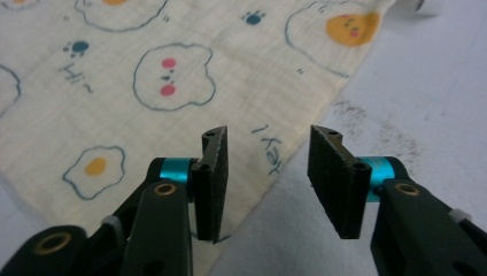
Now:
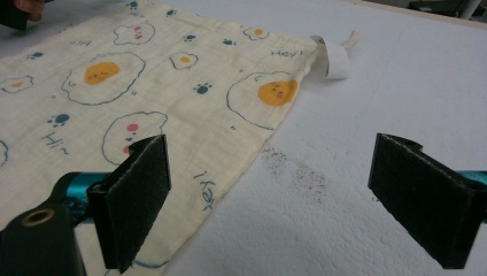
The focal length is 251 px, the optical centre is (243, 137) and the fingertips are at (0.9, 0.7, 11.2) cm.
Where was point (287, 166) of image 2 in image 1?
[367, 125]
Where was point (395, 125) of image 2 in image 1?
out of view
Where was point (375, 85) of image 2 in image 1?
[478, 26]
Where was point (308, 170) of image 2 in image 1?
[394, 132]
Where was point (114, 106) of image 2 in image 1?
[143, 34]
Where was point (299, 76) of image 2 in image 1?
[381, 8]
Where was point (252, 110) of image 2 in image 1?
[320, 50]
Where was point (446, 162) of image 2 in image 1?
out of view
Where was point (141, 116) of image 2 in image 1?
[179, 49]
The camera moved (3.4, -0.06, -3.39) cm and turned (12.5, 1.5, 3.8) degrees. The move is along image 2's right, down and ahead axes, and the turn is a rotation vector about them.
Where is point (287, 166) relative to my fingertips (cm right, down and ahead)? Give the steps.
In image 1: (367, 125)
Lens distortion: small
Without the rotation = (367, 125) rotated by (-12.5, -1.5, -3.8) degrees = (361, 172)
Parallax in x = 361 - 287 = 74 px
Pixels from centre = 361 - 243 = 118 px
Depth = (focal length * move right - pixels from centre * move ahead) / parallax = (251 * 3.4 - 118 * (-3.39)) / 74 = (853.4 - (-400.02)) / 74 = 1253.42 / 74 = 16.9 cm
Right of the camera = (x - centre x) * depth / focal length = (287 - 243) * 16.9 / 251 = 3.0 cm
Down from the camera = (y - centre y) * depth / focal length = (166 - 137) * 16.9 / 251 = 2.0 cm
Offset = (right, down, depth) - fingertips = (3.0, 2.0, 16.9) - (0.9, 0.7, 11.2) = (2.1, 1.3, 5.7) cm
Would closing now pinch that exact spot? no
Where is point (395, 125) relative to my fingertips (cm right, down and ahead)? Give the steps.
In image 1: out of view, so can't triangulate
Depth by eye: about 18.8 cm
Right of the camera = (x - centre x) * depth / focal length = (395 - 243) * 18.8 / 251 = 11.4 cm
Down from the camera = (y - centre y) * depth / focal length = (125 - 137) * 18.8 / 251 = -0.9 cm
Offset = (right, down, depth) - fingertips = (11.4, -0.9, 18.8) - (0.9, 0.7, 11.2) = (10.5, -1.6, 7.6) cm
Would closing now pinch that exact spot? no
